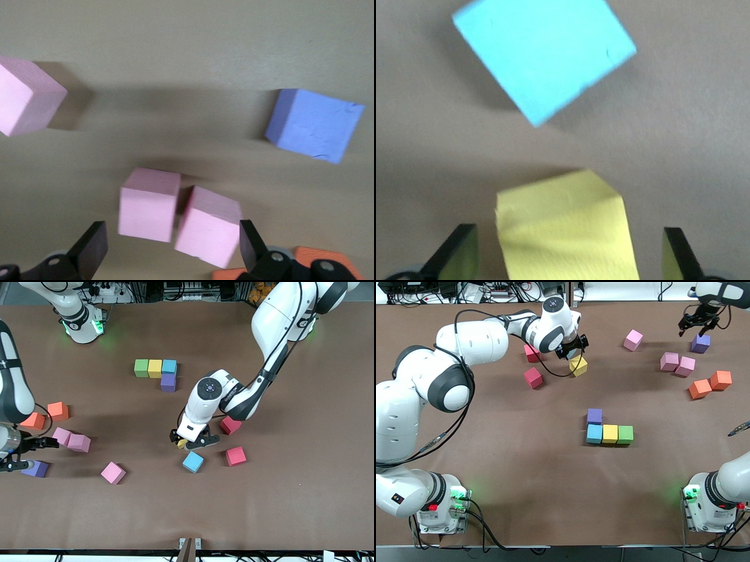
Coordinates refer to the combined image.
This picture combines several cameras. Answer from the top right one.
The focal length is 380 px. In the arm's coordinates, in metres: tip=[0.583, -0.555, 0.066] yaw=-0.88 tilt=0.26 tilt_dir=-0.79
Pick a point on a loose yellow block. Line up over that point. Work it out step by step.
Loose yellow block: at (571, 258)
Spot straight below the gripper: (565, 241)
Gap right in the picture ~ 0.003 m
Gap up in the picture ~ -0.009 m
Picture right, in the arm's axes = (cos(yaw), sin(yaw)) = (cos(-0.88), sin(-0.88)) = (0.637, -0.771)
Picture up, in the arm's axes = (-sin(yaw), cos(yaw)) = (0.771, 0.637)
Move = gap right * picture right + gap up * picture up = 0.003 * (0.637, -0.771) + (-0.009) * (0.771, 0.637) = (-0.005, -0.008) m
Goal = tip + move = (0.583, -0.555) + (-0.005, -0.008) = (0.578, -0.563) m
Length of the move = sqrt((-0.005)**2 + (-0.008)**2) = 0.009 m
Lined up before moving (within 0.02 m)? 0.009 < 0.02, so yes
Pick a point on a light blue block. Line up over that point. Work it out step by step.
Light blue block: at (545, 33)
Spot straight below the gripper: (565, 241)
Gap right in the picture ~ -0.006 m
Gap up in the picture ~ 0.096 m
Picture right, in the arm's axes = (cos(yaw), sin(yaw)) = (cos(-0.88), sin(-0.88)) = (0.637, -0.771)
Picture up, in the arm's axes = (-sin(yaw), cos(yaw)) = (0.771, 0.637)
Move = gap right * picture right + gap up * picture up = -0.006 * (0.637, -0.771) + 0.096 * (0.771, 0.637) = (0.070, 0.066) m
Goal = tip + move = (0.583, -0.555) + (0.070, 0.066) = (0.653, -0.489) m
Length of the move = sqrt(0.070**2 + 0.066**2) = 0.096 m
Lined up before moving (within 0.02 m)? 0.096 >= 0.02, so no
